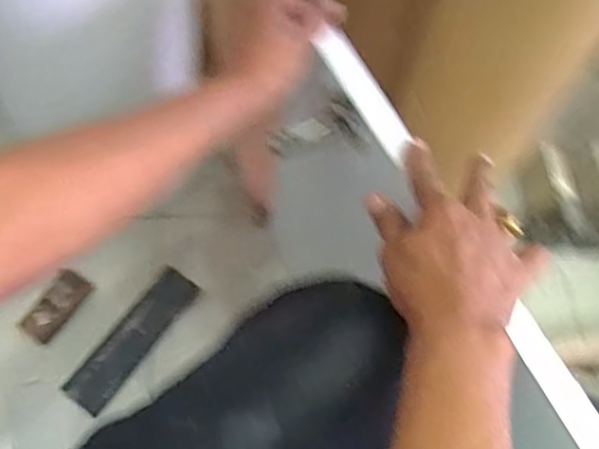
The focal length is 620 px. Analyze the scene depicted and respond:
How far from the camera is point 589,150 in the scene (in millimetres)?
942

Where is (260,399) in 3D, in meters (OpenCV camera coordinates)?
(-0.024, 0.107, 0.380)

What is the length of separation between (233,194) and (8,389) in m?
0.408

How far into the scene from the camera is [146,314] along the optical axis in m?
0.833

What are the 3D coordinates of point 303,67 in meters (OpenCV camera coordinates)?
(0.003, -0.132, 0.523)

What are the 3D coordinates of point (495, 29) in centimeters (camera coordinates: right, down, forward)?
(22.2, -22.1, 71.9)

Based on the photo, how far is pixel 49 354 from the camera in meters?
0.829

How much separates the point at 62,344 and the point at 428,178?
1.976ft

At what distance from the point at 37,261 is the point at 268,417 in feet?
0.554

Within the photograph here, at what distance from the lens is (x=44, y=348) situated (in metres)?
0.832

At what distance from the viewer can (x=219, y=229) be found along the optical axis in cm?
92.8

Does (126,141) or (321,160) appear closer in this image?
(126,141)

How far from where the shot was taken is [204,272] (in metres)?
0.928

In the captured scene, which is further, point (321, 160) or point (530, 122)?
point (321, 160)

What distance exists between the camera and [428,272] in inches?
15.36

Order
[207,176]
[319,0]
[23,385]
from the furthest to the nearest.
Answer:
[207,176], [23,385], [319,0]

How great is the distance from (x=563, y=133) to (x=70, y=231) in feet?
2.436

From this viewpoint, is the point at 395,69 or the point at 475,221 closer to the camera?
the point at 475,221

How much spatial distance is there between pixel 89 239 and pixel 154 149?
0.275 feet

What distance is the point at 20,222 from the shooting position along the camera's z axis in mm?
355

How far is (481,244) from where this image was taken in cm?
40.7

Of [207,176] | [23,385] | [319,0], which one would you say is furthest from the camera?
[207,176]
